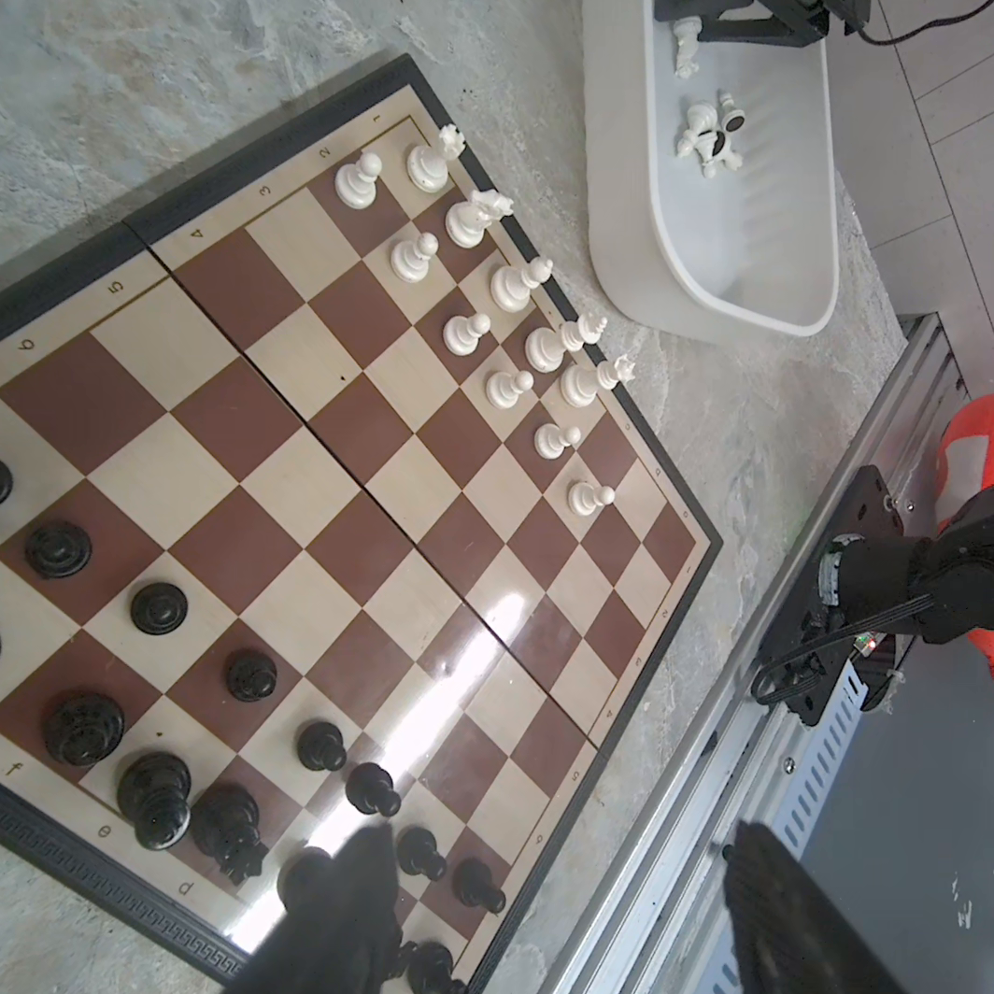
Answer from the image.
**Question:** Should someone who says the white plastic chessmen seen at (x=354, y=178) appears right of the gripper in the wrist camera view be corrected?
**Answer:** yes

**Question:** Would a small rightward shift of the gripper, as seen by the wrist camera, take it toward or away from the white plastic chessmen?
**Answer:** away from

